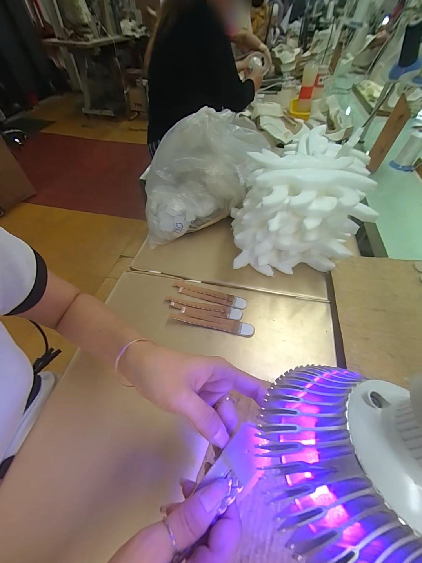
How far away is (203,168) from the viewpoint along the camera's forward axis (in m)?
0.499

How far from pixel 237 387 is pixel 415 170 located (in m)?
0.905

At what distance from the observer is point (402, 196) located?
0.767 meters

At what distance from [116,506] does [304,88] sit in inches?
56.14

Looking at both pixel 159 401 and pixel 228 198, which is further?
pixel 228 198

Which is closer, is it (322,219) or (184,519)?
(184,519)

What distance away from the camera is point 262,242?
1.484ft

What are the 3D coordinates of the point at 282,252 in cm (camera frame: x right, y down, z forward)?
(14.5, -5.9, 45.3)

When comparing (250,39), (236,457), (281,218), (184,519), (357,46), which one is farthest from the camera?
(357,46)

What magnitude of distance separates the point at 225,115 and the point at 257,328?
0.423 metres

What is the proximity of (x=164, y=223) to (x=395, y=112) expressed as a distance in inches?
26.08

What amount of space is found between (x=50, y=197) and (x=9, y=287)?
2271 mm

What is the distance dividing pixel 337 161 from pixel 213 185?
0.839ft

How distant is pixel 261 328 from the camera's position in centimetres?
41.3

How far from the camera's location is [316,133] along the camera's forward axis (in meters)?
0.579

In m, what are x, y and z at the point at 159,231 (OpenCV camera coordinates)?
(-0.124, -0.119, 0.541)

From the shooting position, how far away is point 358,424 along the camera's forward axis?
8.4 centimetres

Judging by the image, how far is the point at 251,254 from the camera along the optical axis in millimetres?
475

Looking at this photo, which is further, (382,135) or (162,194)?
(382,135)

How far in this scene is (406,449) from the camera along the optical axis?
7.3cm

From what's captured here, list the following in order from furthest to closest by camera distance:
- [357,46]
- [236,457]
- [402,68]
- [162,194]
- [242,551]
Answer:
[357,46] > [402,68] > [162,194] > [242,551] > [236,457]

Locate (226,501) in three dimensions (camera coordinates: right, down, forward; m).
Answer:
(0.011, 0.163, 0.167)

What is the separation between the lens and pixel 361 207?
395mm
